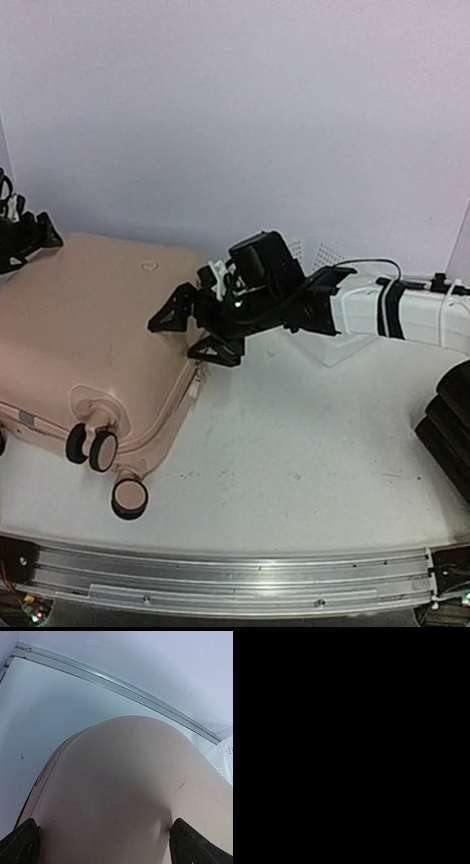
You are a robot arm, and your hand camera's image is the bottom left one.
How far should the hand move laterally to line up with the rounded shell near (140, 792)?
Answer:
Right by 2.4 cm.
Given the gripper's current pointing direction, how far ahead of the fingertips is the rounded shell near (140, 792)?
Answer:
2.2 cm.
